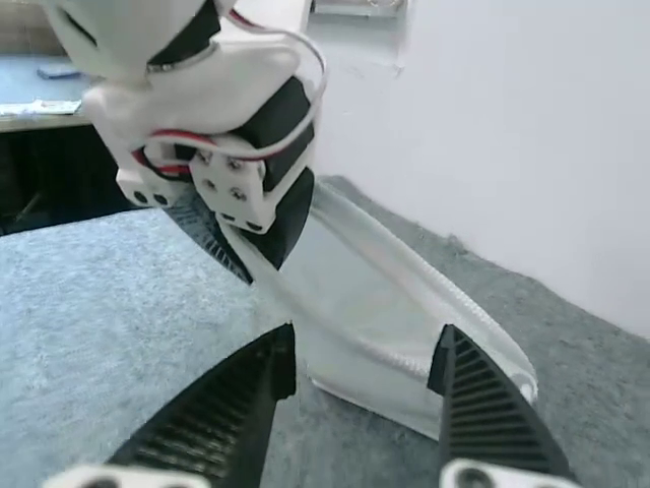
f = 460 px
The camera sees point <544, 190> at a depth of 44 cm.
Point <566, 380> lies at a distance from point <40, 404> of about 38 cm.
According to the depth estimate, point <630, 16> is 36 cm from the camera.
